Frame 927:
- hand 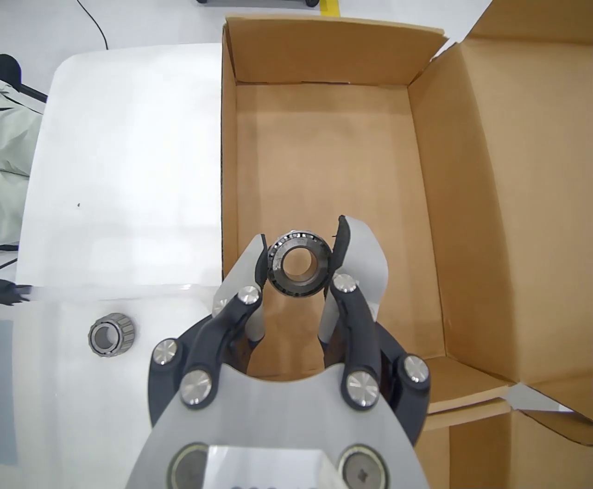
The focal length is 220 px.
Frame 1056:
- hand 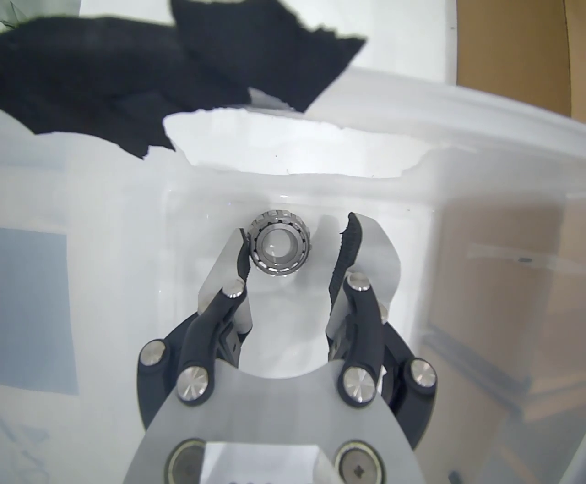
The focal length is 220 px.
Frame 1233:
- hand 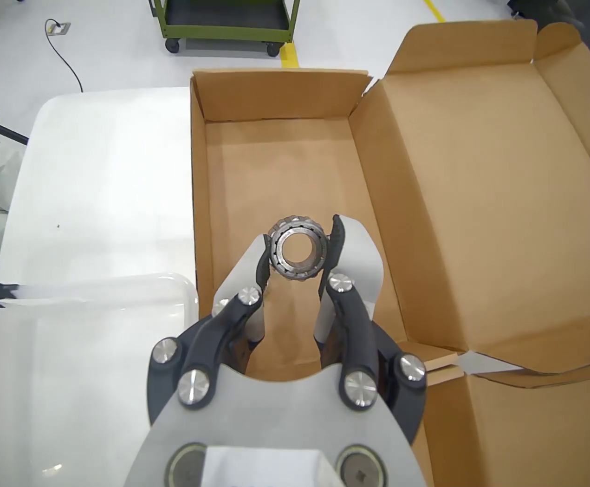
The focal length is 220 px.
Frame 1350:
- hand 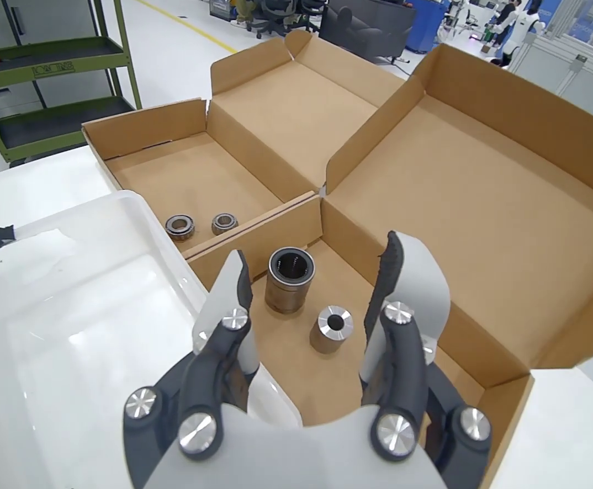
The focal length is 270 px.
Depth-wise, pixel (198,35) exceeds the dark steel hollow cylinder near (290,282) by 234.8 centimeters.
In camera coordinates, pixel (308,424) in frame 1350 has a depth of 24.9 centimeters.
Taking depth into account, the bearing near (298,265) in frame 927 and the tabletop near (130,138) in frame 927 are 22.4 centimeters apart.
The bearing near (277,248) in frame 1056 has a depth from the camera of 11.8 centimeters.
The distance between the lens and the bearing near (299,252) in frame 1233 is 24.5 centimeters.
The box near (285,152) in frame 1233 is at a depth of 27.7 centimeters.
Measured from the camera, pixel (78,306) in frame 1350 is 30.0 centimeters away.
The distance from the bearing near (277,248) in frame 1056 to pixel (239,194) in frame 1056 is 3.9 centimeters.
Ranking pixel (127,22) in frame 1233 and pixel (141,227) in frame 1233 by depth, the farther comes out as pixel (127,22) in frame 1233.
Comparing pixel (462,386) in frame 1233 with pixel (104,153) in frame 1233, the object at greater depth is pixel (104,153) in frame 1233.
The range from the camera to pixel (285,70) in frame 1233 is 23.1 centimeters.
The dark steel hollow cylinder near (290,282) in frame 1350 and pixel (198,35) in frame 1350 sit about 330.6 centimeters from each other.
